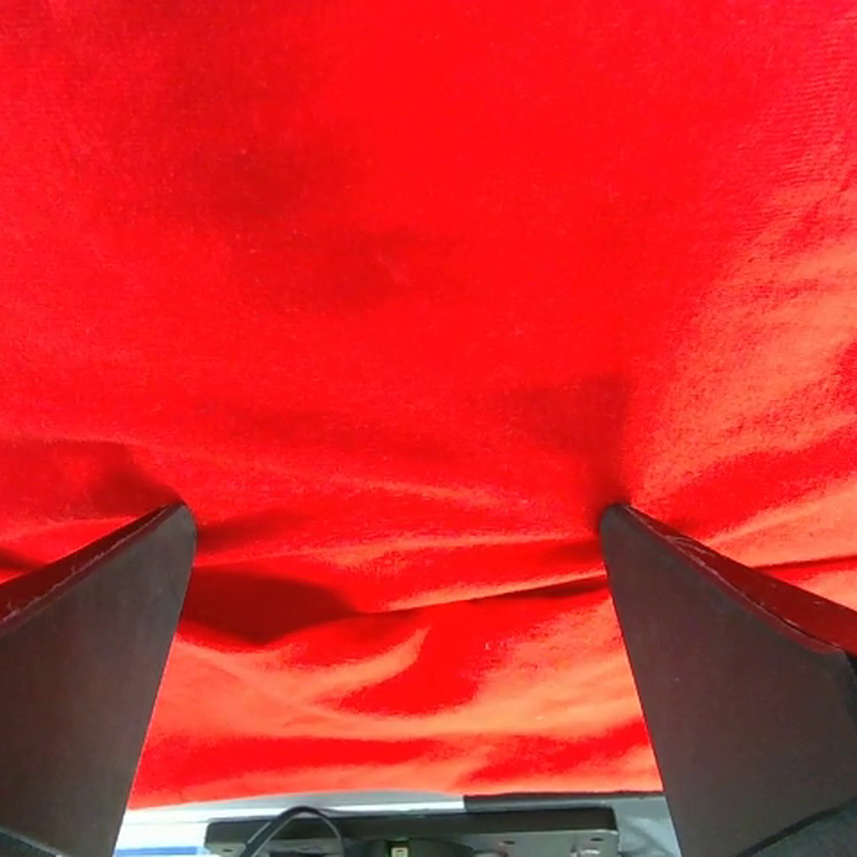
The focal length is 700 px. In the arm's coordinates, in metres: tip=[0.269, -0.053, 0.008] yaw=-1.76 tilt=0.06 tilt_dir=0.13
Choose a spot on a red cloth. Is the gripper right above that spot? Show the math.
Red cloth: at (400, 284)
Where the gripper would land: (394, 520)
Offset right in the picture ~ 0.001 m
Offset up in the picture ~ 0.060 m
Picture right, in the arm's axes = (cos(yaw), sin(yaw)) = (cos(-1.76), sin(-1.76)) = (-0.188, -0.982)
Picture up, in the arm's axes = (-sin(yaw), cos(yaw)) = (0.982, -0.188)
Move = offset right * picture right + offset up * picture up = 0.001 * (-0.188, -0.982) + 0.060 * (0.982, -0.188) = (0.059, -0.012) m
Goal = tip + move = (0.269, -0.053) + (0.059, -0.012) = (0.328, -0.065) m
Length of the move = sqrt(0.059**2 + (-0.012)**2) = 0.060 m
Lined up (within 0.02 m)? 0.060 >= 0.02, so no
